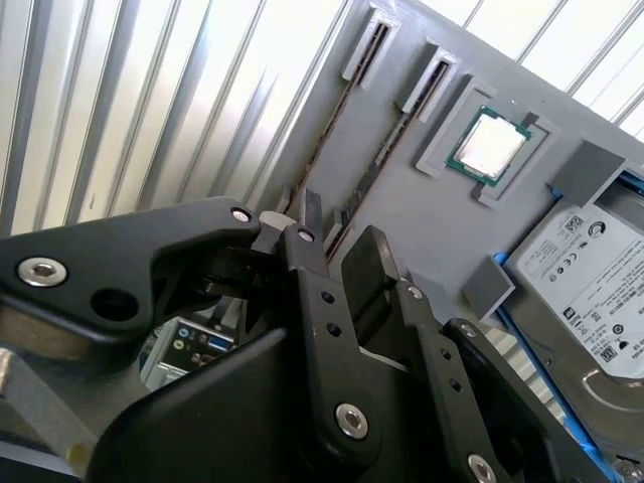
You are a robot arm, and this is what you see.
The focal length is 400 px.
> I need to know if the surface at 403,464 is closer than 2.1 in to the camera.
No.
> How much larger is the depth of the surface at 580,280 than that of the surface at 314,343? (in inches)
5.7 in.
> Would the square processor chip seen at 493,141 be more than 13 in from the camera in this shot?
No.
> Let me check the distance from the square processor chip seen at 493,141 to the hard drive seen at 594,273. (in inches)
3.6 in.
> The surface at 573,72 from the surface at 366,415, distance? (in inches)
9.8 in.
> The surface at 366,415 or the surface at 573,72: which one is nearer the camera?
The surface at 366,415.
